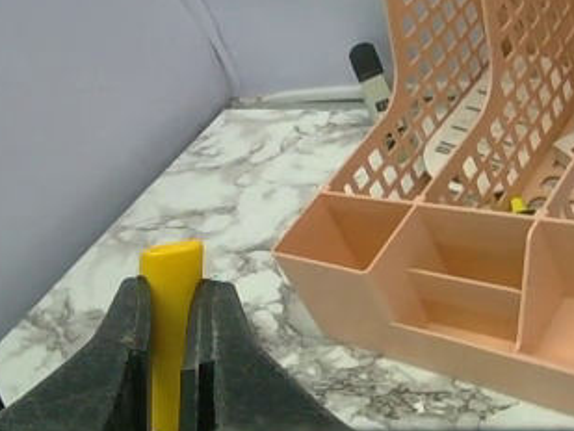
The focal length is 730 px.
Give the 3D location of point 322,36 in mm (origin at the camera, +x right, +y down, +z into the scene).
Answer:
(37, -195, 801)

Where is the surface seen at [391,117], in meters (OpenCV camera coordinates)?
(0.078, -0.075, 0.571)

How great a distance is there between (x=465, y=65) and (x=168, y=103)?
394mm

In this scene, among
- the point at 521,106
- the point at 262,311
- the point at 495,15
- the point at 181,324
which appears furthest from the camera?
the point at 262,311

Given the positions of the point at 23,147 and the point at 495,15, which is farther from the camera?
the point at 23,147

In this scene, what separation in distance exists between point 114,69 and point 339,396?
1.656 ft

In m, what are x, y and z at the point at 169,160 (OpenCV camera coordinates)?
(-0.147, -0.068, 0.905)

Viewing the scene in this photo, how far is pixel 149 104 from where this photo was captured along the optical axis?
0.875 m

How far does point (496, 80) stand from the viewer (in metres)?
0.521

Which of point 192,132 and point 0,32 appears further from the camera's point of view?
point 192,132

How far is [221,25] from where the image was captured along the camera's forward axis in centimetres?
88.8

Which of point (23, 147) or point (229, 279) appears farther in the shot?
point (23, 147)

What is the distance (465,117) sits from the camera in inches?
24.31

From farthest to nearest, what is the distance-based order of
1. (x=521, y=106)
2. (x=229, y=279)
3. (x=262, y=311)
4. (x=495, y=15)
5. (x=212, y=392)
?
(x=229, y=279) > (x=262, y=311) > (x=521, y=106) > (x=495, y=15) > (x=212, y=392)

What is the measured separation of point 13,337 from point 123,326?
2.233ft

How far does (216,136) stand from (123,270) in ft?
0.729

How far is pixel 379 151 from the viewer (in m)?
0.568

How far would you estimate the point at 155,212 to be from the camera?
80.2 cm

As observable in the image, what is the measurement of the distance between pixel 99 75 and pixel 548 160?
49.6 centimetres

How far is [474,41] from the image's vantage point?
64.4 cm

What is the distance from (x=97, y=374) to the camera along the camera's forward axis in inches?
3.64

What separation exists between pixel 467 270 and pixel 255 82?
0.514 meters

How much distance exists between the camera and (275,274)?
0.627 m
